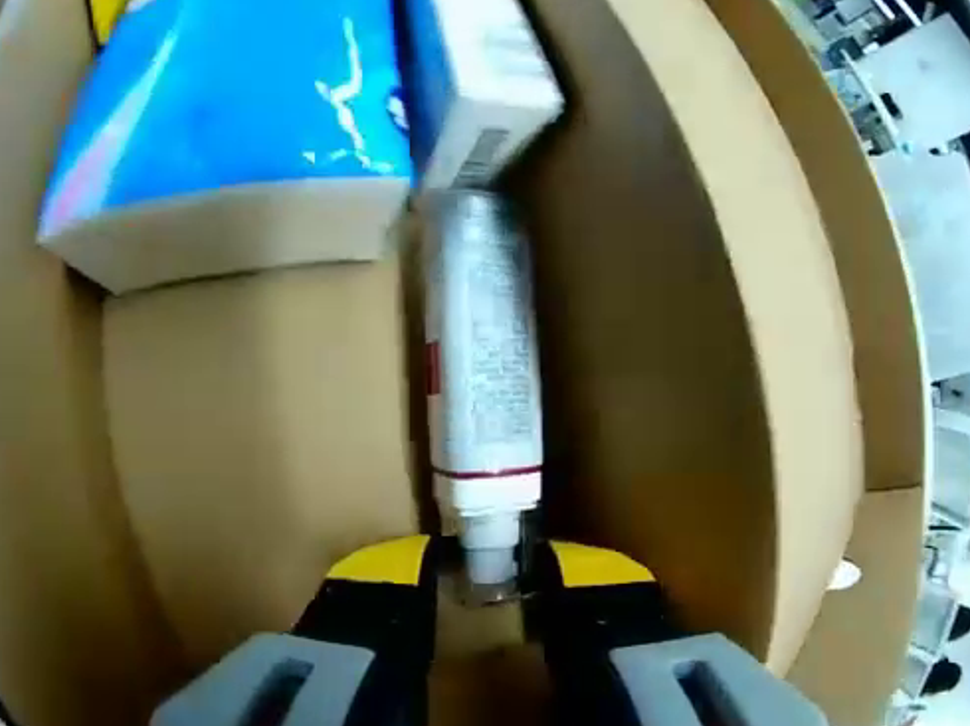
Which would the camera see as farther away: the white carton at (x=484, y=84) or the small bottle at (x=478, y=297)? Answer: small bottle
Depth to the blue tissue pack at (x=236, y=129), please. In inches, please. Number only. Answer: 2.7
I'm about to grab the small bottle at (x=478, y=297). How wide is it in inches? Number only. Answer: 1.2
